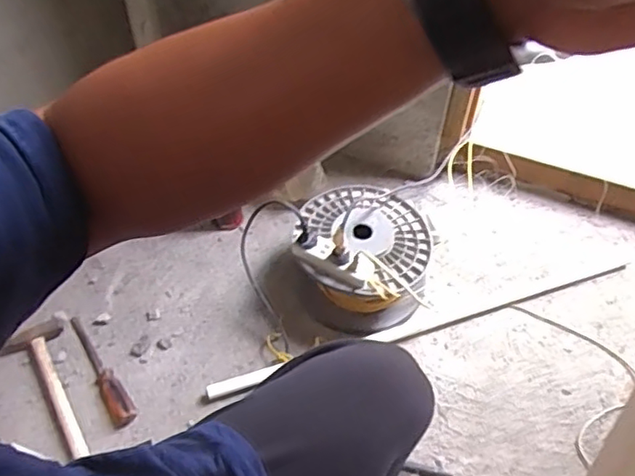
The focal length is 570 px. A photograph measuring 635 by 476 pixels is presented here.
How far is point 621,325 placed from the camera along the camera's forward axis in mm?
1077

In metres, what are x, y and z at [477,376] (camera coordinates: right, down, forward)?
(0.282, 0.244, 1.012)

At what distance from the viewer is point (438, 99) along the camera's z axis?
1148 millimetres

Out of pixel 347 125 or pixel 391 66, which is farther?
pixel 347 125

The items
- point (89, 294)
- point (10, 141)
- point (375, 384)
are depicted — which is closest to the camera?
point (10, 141)

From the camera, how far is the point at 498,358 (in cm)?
103.1

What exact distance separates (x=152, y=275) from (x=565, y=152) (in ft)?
3.762

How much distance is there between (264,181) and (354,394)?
13.54 inches

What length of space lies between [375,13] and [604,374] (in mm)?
992

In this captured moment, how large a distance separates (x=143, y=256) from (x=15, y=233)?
97.3 centimetres

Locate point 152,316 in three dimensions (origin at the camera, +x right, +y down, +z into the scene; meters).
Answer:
(-0.319, 0.152, 1.107)

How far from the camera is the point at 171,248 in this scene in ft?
4.016

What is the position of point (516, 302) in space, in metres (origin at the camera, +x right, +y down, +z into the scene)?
(0.384, 0.125, 1.105)

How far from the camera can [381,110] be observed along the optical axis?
0.817 feet

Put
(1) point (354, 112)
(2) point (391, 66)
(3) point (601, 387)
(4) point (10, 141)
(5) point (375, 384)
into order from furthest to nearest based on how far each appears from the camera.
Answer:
(3) point (601, 387) > (5) point (375, 384) > (4) point (10, 141) > (1) point (354, 112) > (2) point (391, 66)

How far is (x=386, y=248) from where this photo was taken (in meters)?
1.020

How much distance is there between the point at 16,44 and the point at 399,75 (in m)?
1.144

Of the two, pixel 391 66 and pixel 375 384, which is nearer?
pixel 391 66

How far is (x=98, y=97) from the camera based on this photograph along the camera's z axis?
300 millimetres

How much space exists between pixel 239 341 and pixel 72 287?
381 millimetres

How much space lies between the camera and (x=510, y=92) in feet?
4.911

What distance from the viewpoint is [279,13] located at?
24.4cm

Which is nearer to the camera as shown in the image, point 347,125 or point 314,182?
point 347,125
